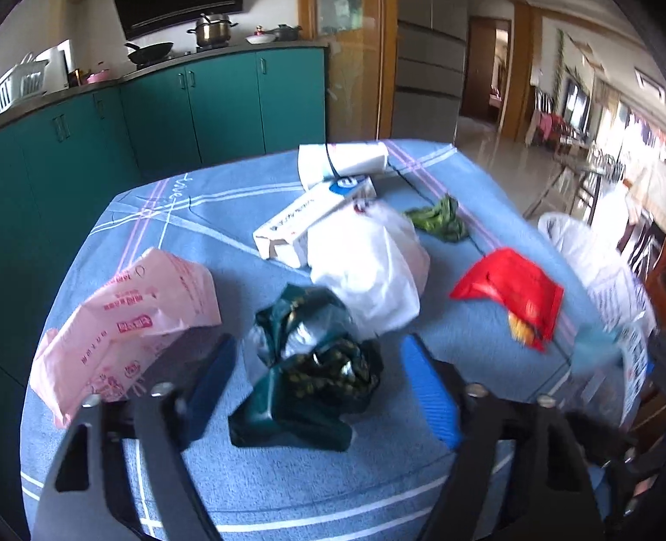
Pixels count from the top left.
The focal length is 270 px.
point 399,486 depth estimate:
92 millimetres
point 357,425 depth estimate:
116 millimetres
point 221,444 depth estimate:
103 millimetres
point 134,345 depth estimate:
111 millimetres
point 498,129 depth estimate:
3130 millimetres
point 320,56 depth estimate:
1237 millimetres
